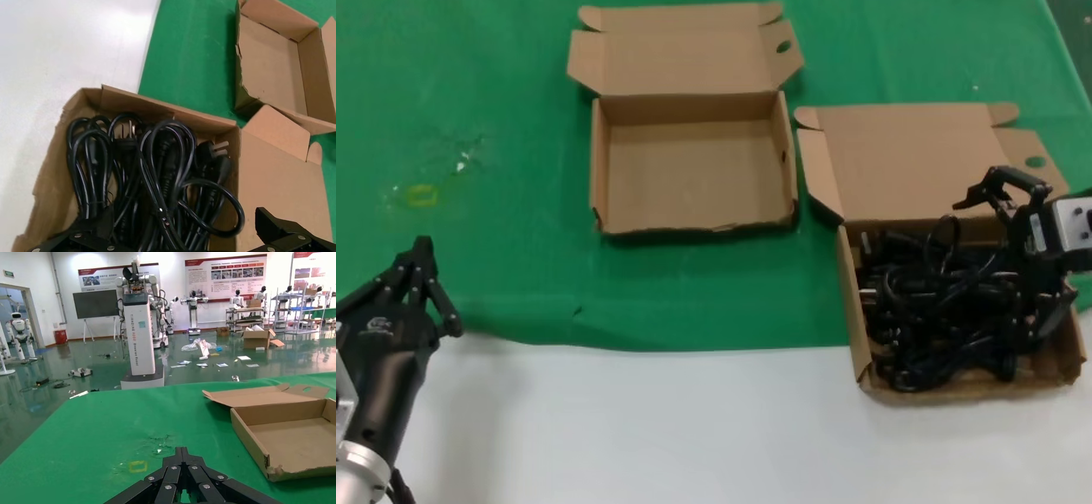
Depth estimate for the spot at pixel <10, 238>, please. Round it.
About 8 in
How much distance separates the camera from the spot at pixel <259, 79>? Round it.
About 16 in
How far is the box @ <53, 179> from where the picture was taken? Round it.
About 8 in
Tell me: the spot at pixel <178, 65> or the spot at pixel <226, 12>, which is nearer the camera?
The spot at pixel <178, 65>
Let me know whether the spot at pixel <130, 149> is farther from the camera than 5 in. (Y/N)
Y
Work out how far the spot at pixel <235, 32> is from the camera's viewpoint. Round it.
About 16 in
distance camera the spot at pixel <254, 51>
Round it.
About 17 in
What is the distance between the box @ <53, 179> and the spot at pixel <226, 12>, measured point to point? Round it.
About 17 in
